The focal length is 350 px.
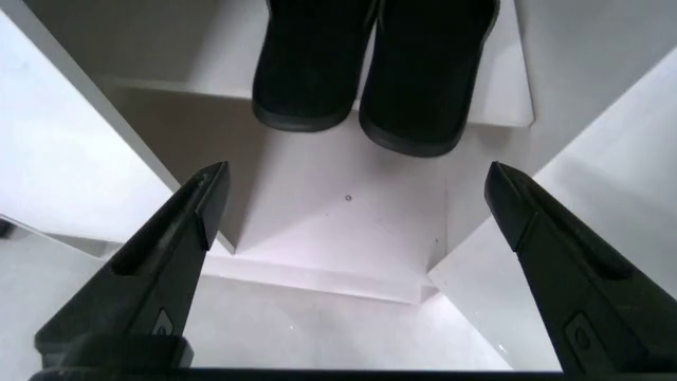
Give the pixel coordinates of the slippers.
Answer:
(316, 64)

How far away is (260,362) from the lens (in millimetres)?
435

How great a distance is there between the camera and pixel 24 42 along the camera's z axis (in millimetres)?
128

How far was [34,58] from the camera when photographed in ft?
0.445
